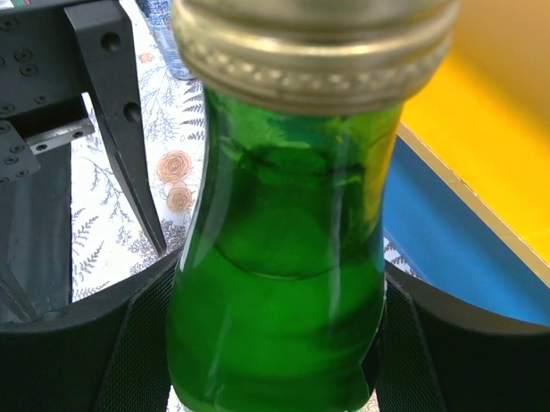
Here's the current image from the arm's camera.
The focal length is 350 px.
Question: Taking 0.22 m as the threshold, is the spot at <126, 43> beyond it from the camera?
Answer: no

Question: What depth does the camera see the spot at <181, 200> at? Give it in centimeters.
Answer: 35.5 cm

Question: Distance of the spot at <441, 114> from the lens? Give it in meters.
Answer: 0.192 m

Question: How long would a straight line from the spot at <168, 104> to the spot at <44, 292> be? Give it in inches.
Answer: 9.3 in

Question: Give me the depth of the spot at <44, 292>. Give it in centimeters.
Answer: 33.2 cm

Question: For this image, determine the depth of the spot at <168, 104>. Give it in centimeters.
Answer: 41.0 cm

